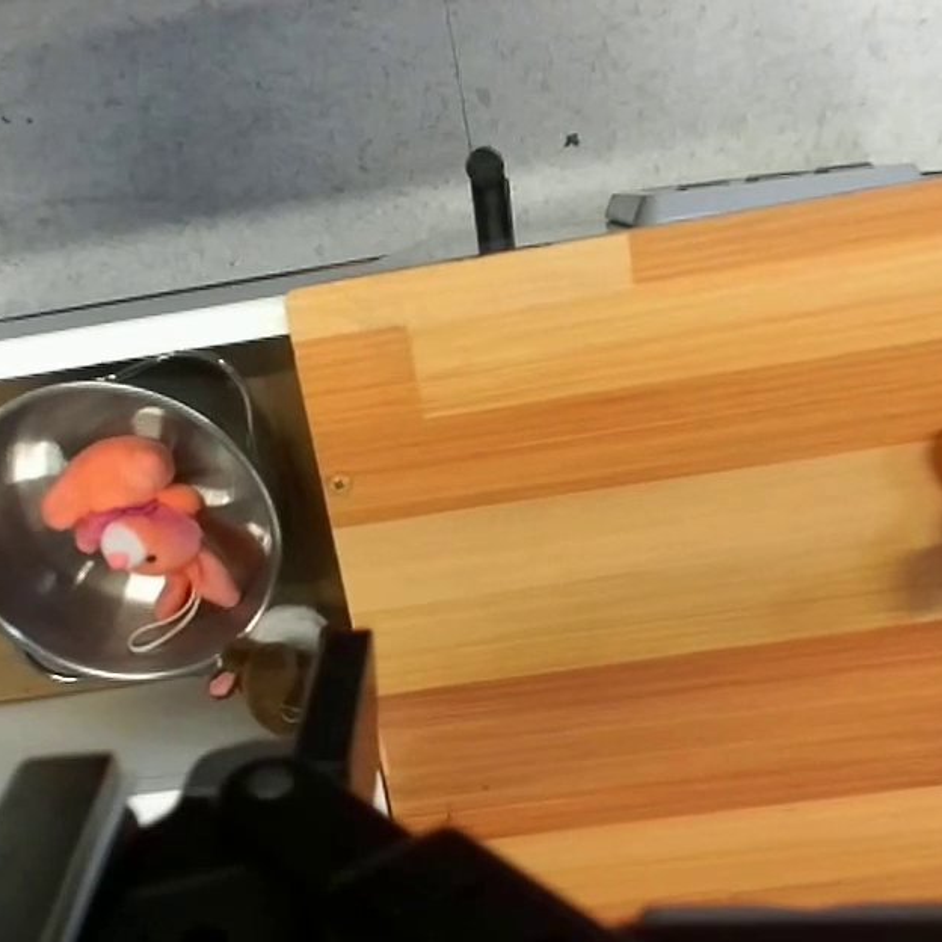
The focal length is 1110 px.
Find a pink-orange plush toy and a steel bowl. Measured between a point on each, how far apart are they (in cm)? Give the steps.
Pink-orange plush toy: at (113, 500), depth ≈ 41.6 cm
Steel bowl: at (59, 601), depth ≈ 43.8 cm
Gap in the image plane ≈ 4.9 cm
Depth gap = 43.8 - 41.6 = 2.2 cm
Distance = sqrt(gap in the image plane^2 + depth gap^2) = sqrt(4.9^2 + 2.2^2) = 5.4 cm
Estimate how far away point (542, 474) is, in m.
0.349
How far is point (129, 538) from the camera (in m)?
0.419
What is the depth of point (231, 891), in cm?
10.4
